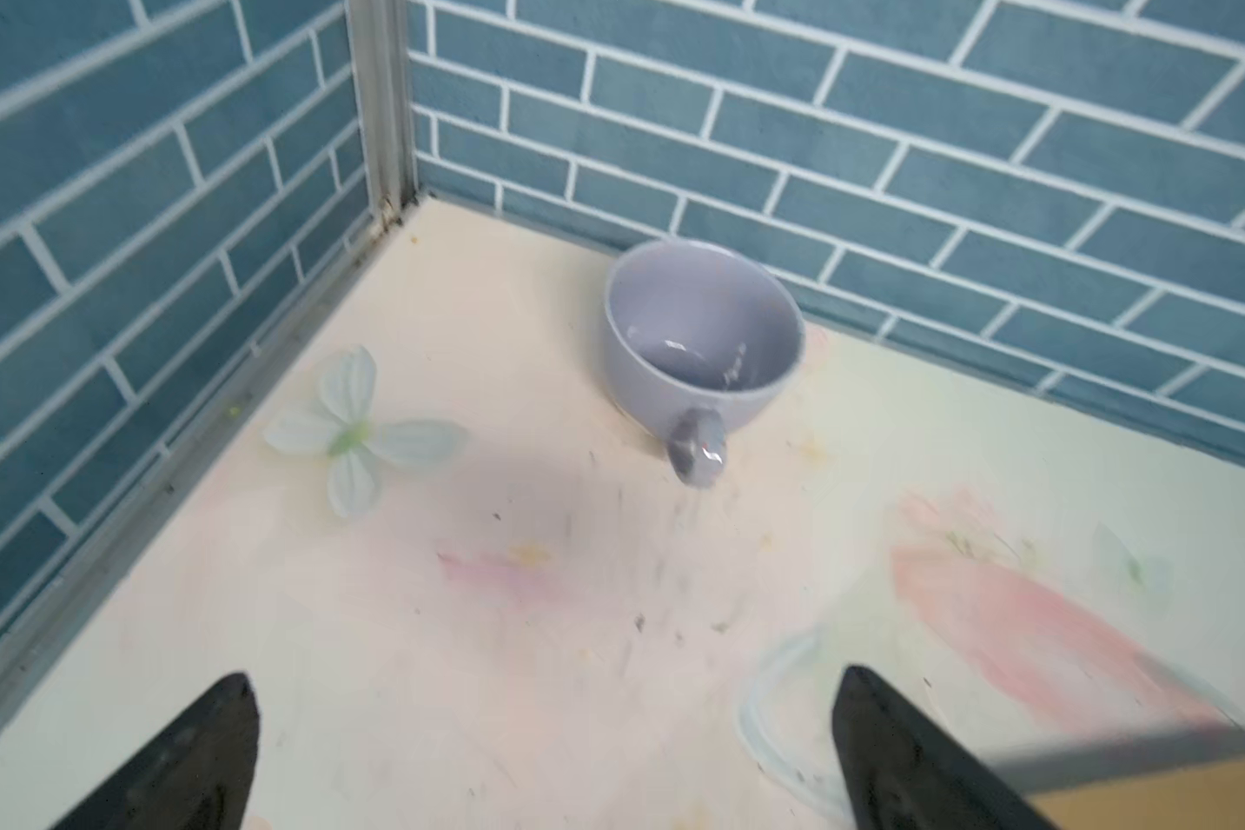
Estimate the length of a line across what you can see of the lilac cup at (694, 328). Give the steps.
Actual size ≈ 12.4 cm
Opposite edges: (630, 416), (747, 259)
Apparent size = √((747 − 630)² + (416 − 259)²) = 196 px
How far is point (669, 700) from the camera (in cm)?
28.5
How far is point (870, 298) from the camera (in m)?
0.473
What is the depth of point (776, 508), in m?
0.355
